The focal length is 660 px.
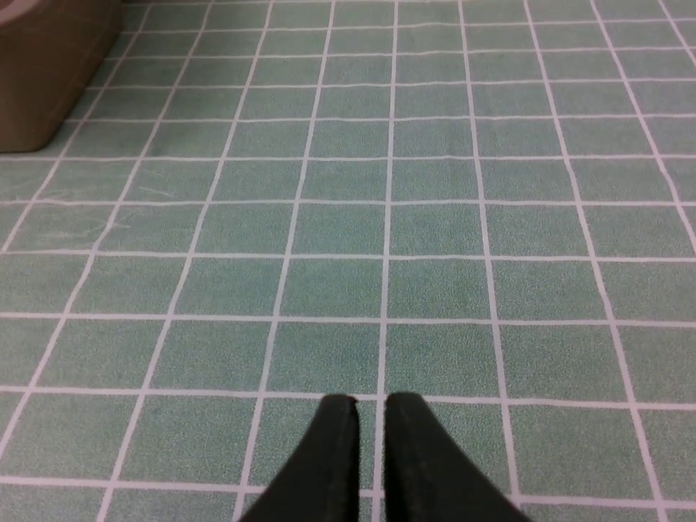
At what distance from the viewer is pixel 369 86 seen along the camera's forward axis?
1.416ft

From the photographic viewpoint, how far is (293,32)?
491 millimetres

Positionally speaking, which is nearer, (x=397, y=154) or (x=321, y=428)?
(x=321, y=428)

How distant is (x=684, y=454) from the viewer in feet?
0.776

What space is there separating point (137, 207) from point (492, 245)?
189 millimetres

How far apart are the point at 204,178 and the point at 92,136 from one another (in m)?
0.089

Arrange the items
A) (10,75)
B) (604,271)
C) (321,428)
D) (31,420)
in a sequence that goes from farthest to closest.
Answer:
(10,75) → (604,271) → (31,420) → (321,428)

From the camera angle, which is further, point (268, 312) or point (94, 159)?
point (94, 159)

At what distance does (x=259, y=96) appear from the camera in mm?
431

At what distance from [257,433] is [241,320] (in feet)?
0.193

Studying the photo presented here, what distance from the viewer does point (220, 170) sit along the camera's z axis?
37.7 cm

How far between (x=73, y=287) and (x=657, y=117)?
0.334 m

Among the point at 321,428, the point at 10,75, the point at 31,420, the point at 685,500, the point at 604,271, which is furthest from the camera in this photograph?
the point at 10,75

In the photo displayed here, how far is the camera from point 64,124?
41.9 cm

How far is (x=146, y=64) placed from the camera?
46.9 cm

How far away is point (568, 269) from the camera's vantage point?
12.00 inches

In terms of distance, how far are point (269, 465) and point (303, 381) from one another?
0.126 feet

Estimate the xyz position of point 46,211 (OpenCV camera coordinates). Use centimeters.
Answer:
(-16.3, -2.7, 35.9)

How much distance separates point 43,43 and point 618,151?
32.4 cm

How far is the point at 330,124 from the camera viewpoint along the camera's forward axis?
0.403m

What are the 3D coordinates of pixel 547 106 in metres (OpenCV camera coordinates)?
(0.121, -0.094, 0.402)

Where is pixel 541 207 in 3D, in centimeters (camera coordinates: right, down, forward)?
(9.9, -2.7, 33.6)

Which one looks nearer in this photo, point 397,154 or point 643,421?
point 643,421
